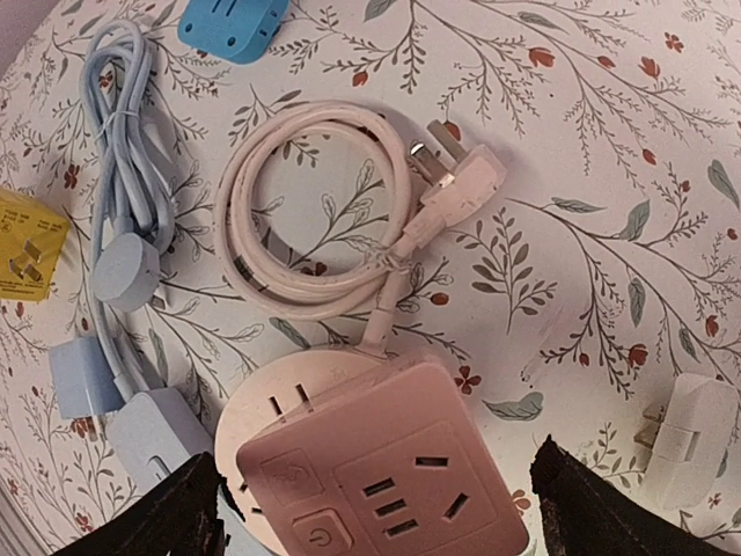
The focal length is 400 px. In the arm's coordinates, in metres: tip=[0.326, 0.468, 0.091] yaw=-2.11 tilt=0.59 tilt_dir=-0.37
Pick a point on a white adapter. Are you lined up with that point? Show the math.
White adapter: at (376, 468)
Going straight down, the gripper lands at: (377, 477)
Offset right in the image: about 0.001 m
Offset up in the image: about 0.006 m
Image right, in the arm's axes = (cos(yaw), sin(yaw)) = (cos(-2.11), sin(-2.11)) = (-0.513, -0.858)
Image up, in the arm's axes = (-sin(yaw), cos(yaw)) = (0.858, -0.513)
Move = offset right * image right + offset up * image up = 0.001 * (-0.513, -0.858) + 0.006 * (0.858, -0.513) = (0.005, -0.004) m
New position = tip + move = (0.326, 0.468) + (0.005, -0.004) = (0.331, 0.464) m
Length of the move = sqrt(0.005^2 + (-0.004)^2) = 0.006 m
Lined up (within 0.02 m)? 0.006 < 0.02, so yes
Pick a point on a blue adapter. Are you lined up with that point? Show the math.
Blue adapter: at (233, 29)
Going straight down, the gripper lands at: (377, 477)
Offset right in the image: about -0.082 m
Offset up in the image: about 0.204 m
Image right, in the arm's axes = (cos(yaw), sin(yaw)) = (cos(-2.11), sin(-2.11)) = (-0.513, -0.858)
Image up, in the arm's axes = (-sin(yaw), cos(yaw)) = (0.858, -0.513)
Move = offset right * image right + offset up * image up = -0.082 * (-0.513, -0.858) + 0.204 * (0.858, -0.513) = (0.217, -0.034) m
New position = tip + move = (0.326, 0.468) + (0.217, -0.034) = (0.543, 0.434) m
Length of the move = sqrt(0.217^2 + (-0.034)^2) = 0.220 m
Lined up (within 0.02 m)? 0.220 >= 0.02, so no
